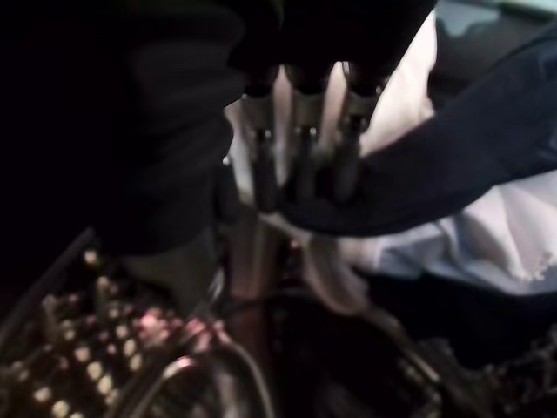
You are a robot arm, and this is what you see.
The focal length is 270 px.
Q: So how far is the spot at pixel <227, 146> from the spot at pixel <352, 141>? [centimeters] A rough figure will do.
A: roughly 5 cm
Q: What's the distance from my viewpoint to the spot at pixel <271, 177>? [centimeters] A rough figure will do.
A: 13 cm from the camera.
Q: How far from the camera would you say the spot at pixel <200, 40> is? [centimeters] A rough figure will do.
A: 6 cm from the camera.
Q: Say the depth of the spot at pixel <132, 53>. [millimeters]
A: It's 60 mm away.
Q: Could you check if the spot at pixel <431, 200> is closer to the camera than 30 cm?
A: Yes
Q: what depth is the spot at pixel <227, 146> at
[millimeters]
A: That's 99 mm.
